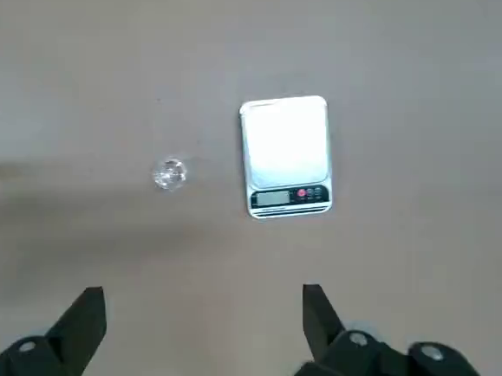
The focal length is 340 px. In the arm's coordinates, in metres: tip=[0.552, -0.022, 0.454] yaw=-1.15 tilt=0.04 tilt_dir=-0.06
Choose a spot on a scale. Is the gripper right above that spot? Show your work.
Scale: pixel (285, 131)
Spot straight below the gripper: (217, 180)
Gap right in the picture ≈ 0.115 m
Gap up in the picture ≈ 0.086 m
Picture right, in the arm's axes = (cos(yaw), sin(yaw)) = (cos(-1.15), sin(-1.15)) = (0.408, -0.913)
Picture up, in the arm's axes = (-sin(yaw), cos(yaw)) = (0.913, 0.408)
Move = gap right · picture right + gap up · picture up = 0.115 · (0.408, -0.913) + 0.086 · (0.913, 0.408) = (0.125, -0.070) m
Target = tip + move = (0.552, -0.022) + (0.125, -0.070) = (0.677, -0.092) m
Distance to move = √(0.125² + (-0.070)²) = 0.143 m
Lined up (within 0.02 m)? 0.143 ≥ 0.02, so no
